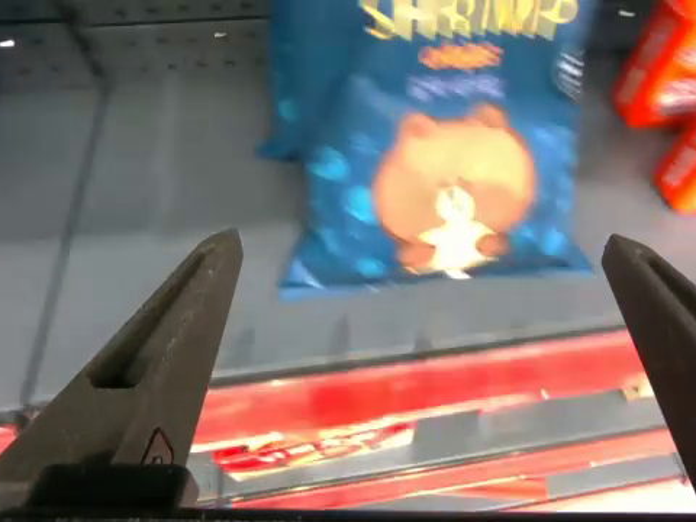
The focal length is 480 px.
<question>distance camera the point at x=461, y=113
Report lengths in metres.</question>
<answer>0.232 metres</answer>
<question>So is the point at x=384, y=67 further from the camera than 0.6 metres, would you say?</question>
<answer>no</answer>
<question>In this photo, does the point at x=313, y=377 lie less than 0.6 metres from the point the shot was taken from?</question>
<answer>yes</answer>
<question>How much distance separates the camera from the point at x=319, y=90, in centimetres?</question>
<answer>27.1 centimetres</answer>
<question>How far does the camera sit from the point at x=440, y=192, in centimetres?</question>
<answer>24.8 centimetres</answer>
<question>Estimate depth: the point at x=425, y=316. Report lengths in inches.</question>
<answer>11.8 inches</answer>
